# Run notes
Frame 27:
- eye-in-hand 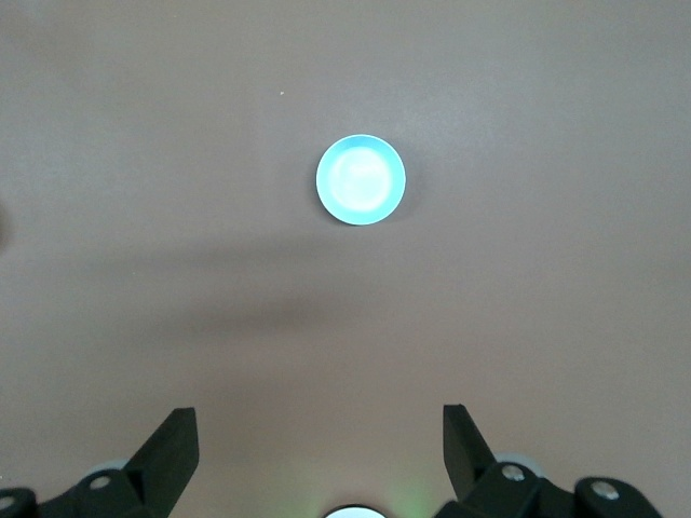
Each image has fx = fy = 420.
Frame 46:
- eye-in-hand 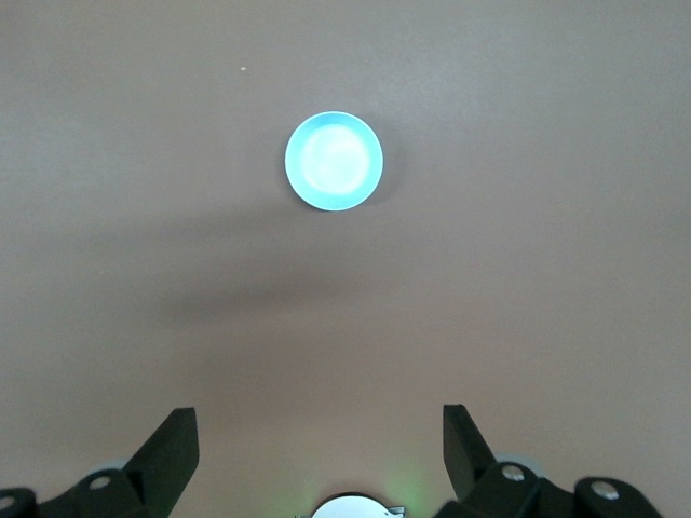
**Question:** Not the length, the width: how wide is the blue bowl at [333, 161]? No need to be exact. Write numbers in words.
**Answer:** One hundred twenty-two millimetres.

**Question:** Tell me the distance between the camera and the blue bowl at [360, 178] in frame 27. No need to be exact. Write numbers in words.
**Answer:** Five hundred ninety-three millimetres.

